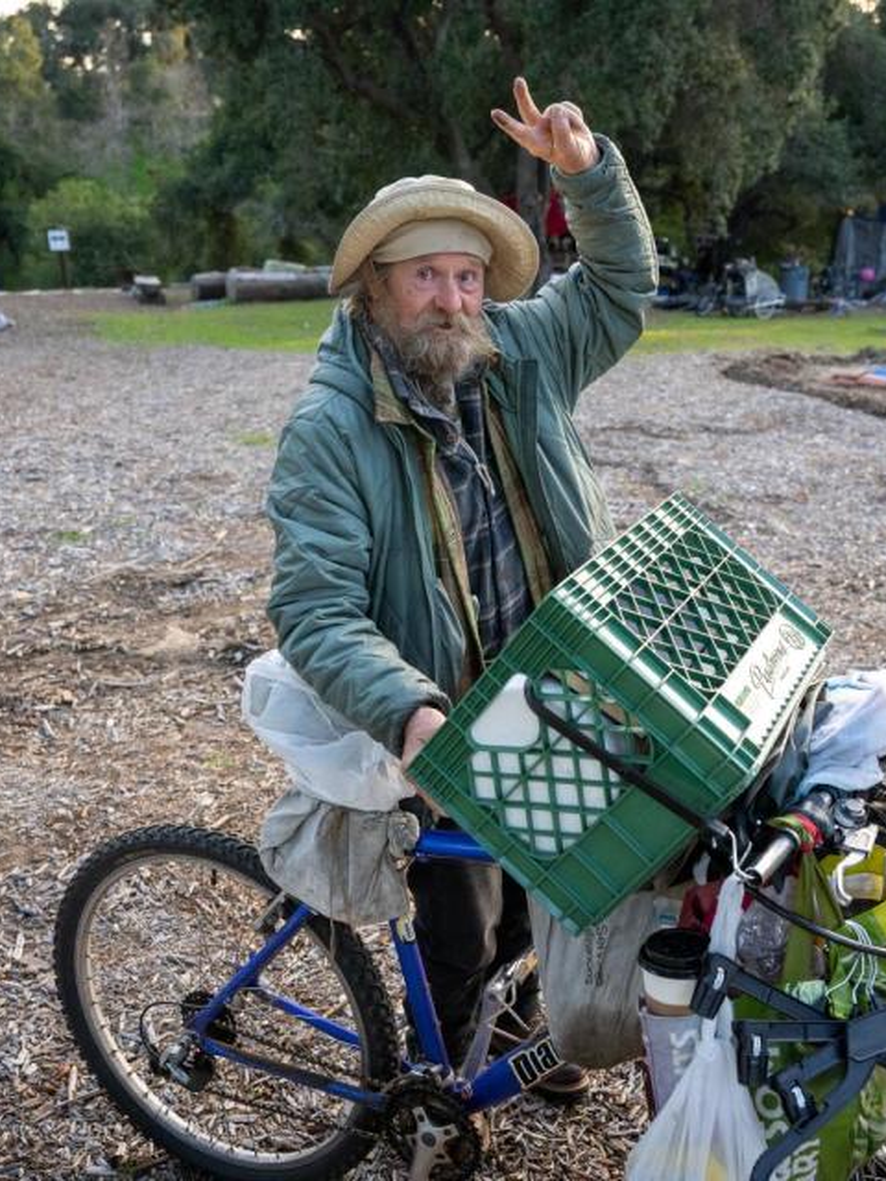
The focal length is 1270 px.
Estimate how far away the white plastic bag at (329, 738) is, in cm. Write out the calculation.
Opposite edges: (243, 675), (394, 810)
Real span: about 36.5 cm
Span in the image = sqrt((394 - 243)^2 + (810 - 675)^2) = 203 px
Distance from the camera = focal length * real span / span in the image = 1270 * 36.5 / 203 = 228.3 cm
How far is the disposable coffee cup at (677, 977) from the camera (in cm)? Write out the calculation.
Opposite edges: (672, 927), (672, 1016)
Real span: about 13.3 cm
Span in the image = 1016 - 927 = 89 px
Distance from the camera = focal length * real span / span in the image = 1270 * 13.3 / 89 = 189.8 cm
